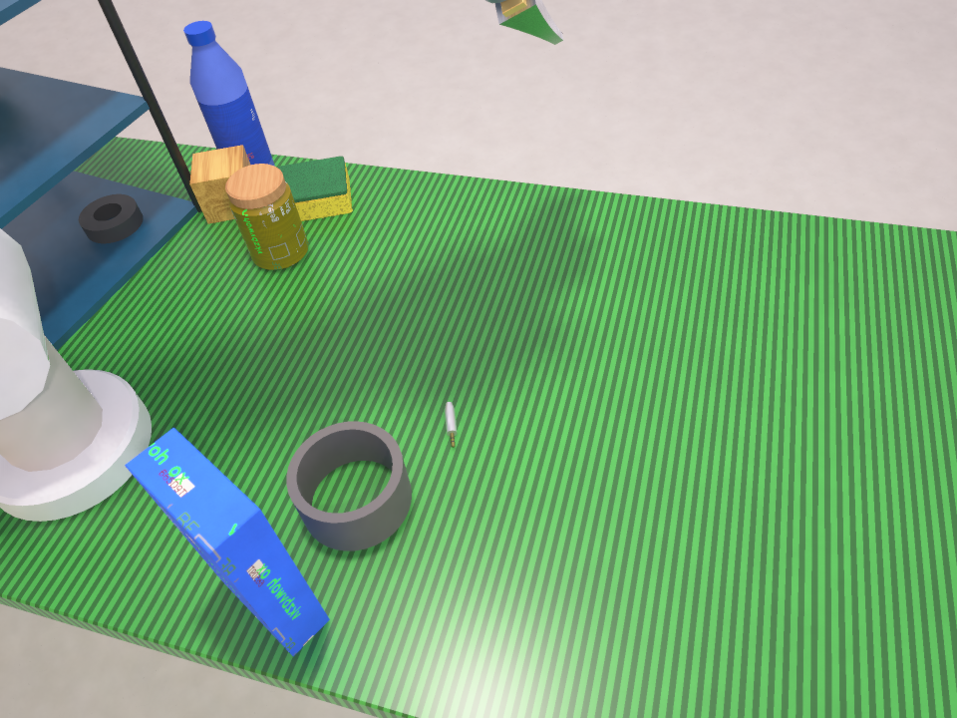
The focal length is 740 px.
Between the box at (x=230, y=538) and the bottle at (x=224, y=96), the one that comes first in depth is the box.
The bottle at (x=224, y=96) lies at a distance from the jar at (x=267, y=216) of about 18 cm.
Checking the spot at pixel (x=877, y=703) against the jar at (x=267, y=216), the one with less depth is the spot at pixel (x=877, y=703).
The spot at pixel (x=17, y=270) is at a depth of 55 cm.
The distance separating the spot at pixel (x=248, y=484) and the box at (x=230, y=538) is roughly 23 cm.
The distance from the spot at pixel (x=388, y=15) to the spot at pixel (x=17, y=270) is 258 cm.
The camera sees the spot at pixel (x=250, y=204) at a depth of 74 cm.
